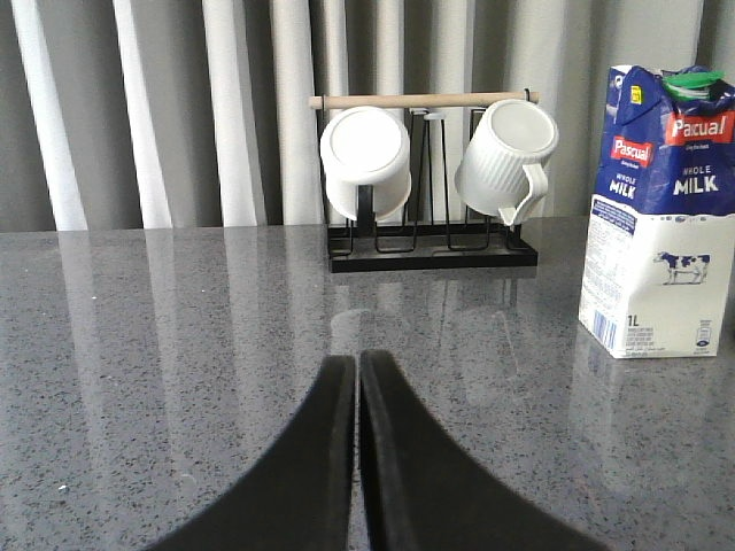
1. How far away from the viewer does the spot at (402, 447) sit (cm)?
Estimated at 7.8 cm.
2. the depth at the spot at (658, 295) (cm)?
39.1 cm.
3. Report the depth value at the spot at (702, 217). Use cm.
Roughly 37.1 cm from the viewpoint.
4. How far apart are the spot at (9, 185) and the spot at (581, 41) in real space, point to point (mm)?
Around 786 mm, point to point.
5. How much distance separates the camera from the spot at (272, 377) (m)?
Maybe 0.393 m.
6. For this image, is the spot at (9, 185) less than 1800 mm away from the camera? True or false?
true
